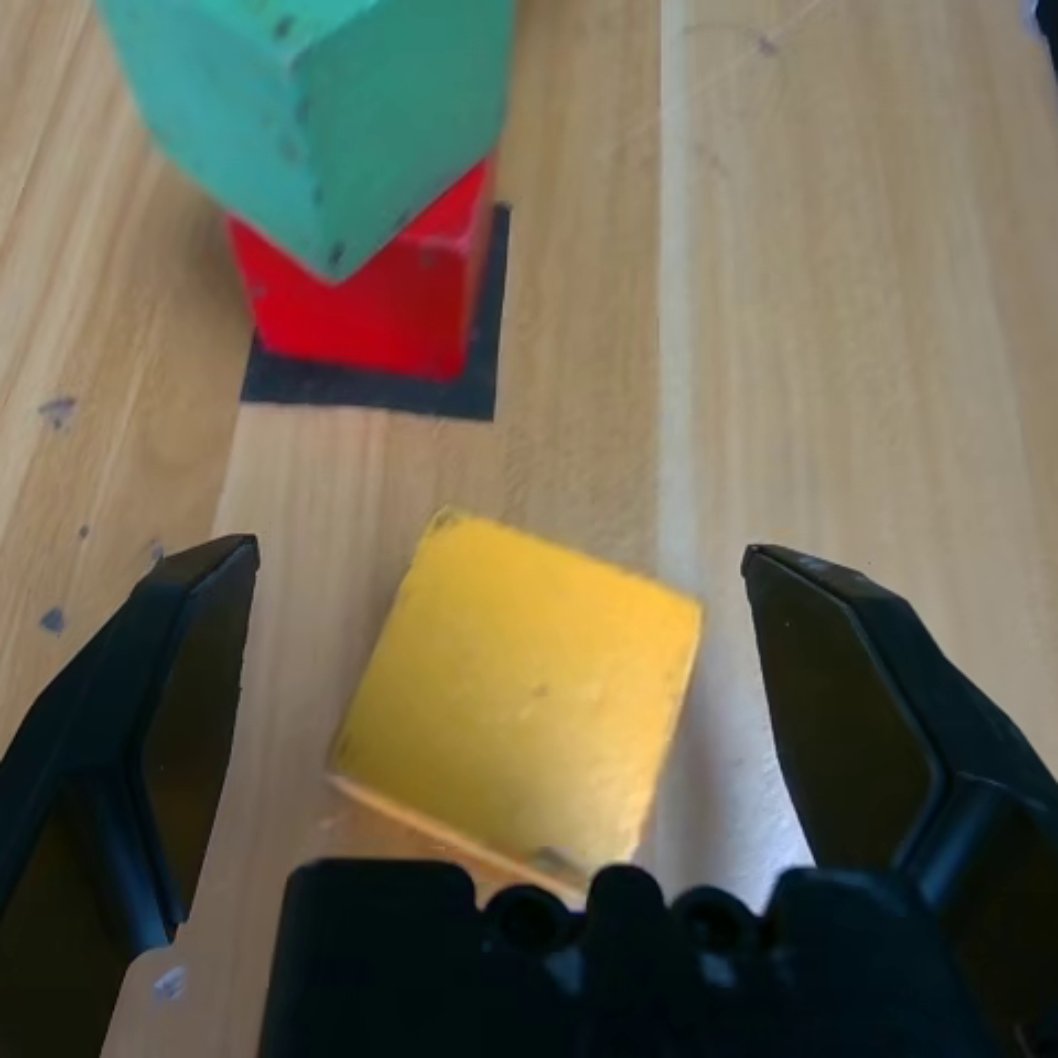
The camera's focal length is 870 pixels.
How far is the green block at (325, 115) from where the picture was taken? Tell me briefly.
10.5 cm.

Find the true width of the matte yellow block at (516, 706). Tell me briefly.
3.8 cm

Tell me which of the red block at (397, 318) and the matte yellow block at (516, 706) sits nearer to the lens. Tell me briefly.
the matte yellow block

